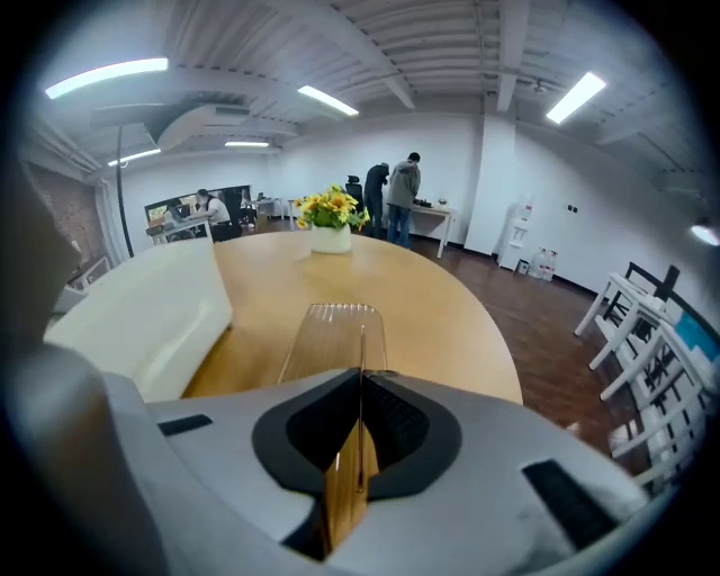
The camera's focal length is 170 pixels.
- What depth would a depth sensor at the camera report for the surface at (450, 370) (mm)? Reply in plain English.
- Maybe 182 millimetres.
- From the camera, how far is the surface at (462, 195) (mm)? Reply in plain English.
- It's 2904 millimetres away.
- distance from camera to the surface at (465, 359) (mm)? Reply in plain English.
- That's 195 millimetres.
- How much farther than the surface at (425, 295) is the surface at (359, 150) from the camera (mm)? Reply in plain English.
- Around 2997 millimetres deeper.
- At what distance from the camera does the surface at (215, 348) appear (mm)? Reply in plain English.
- The camera is 185 millimetres from the surface at (215, 348).
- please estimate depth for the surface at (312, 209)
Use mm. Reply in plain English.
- Around 428 millimetres.
